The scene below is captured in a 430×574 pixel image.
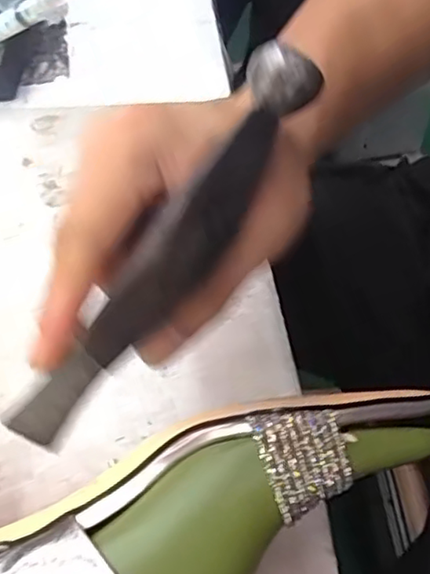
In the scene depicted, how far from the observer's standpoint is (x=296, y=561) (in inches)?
12.11

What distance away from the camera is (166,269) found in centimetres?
19.7

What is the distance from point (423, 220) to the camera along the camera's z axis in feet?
1.758

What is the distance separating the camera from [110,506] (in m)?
0.269

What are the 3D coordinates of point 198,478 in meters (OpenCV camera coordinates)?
(-0.008, 0.077, 0.260)

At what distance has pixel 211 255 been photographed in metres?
0.204

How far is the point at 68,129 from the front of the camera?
44.5 cm

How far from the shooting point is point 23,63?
487 millimetres

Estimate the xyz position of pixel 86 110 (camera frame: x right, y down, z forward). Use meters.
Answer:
(-0.099, -0.136, 0.458)

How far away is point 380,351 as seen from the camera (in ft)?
1.725

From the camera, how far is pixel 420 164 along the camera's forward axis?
556 mm

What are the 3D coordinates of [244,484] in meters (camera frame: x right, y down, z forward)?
(0.011, 0.078, 0.259)
